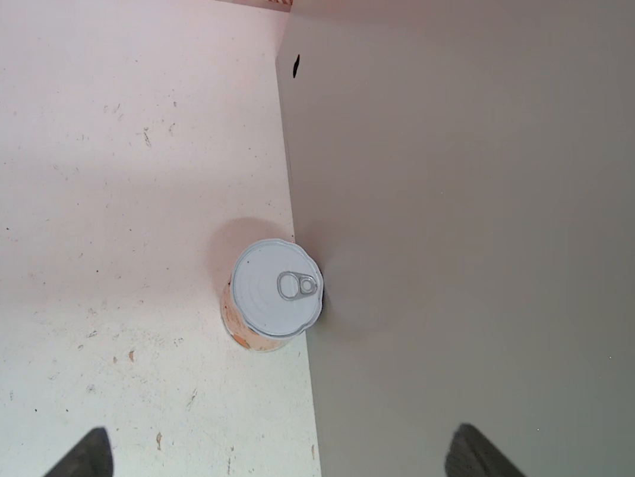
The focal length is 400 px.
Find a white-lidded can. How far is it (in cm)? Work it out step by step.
Position in the image: (272, 295)
Endpoints: (240, 255), (299, 333)
Apparent span = sqrt((299 - 240)^2 + (333 - 255)^2) = 98 px
Physical span ≈ 7.1 cm
Depth = focal length * physical span / apparent span = 400 * 7.1 / 98 = 29.0 cm
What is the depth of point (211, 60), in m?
0.468
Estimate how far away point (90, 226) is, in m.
0.355
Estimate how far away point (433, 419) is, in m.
0.198
